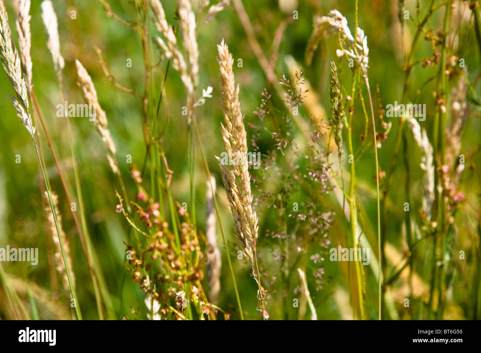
The beige seed head at [99, 116] is approximately 0.6 cm in width.
Going straight from the beige seed head at [99, 116] to the slender green stem at [377, 191] covers 11.6 cm.
The estimated depth of the wispy grass floret at [238, 168] from the camera is 18.1 cm.
The actual length of the wispy grass floret at [238, 168] is close to 9.8 cm.
